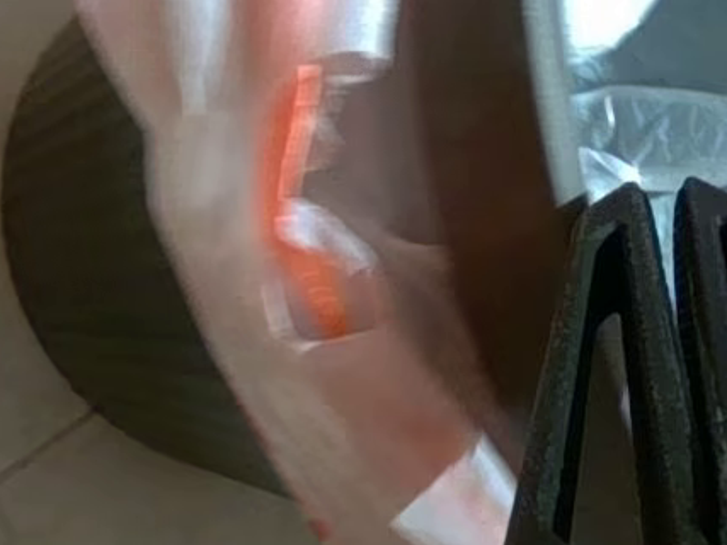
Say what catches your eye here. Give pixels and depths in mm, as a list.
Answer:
- black bin [70, 271]: 345 mm

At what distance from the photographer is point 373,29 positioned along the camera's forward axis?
12.4cm

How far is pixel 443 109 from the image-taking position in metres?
0.13

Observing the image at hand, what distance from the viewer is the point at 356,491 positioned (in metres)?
0.14

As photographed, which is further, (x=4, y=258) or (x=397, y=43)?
(x=4, y=258)

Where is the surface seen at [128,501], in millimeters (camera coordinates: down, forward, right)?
(80, 405, -79)

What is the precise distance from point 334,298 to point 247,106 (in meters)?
0.02

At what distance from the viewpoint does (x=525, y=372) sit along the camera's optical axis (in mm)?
130

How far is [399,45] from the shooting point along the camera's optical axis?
126mm

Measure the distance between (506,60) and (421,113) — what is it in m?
0.01

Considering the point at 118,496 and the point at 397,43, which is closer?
the point at 397,43

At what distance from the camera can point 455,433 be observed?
0.436ft

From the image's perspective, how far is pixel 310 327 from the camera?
0.13 meters

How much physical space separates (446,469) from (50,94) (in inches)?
10.38

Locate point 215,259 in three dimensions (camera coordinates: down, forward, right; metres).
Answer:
(-0.002, 0.139, -0.017)

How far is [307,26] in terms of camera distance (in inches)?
4.89

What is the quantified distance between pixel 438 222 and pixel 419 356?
1.6cm
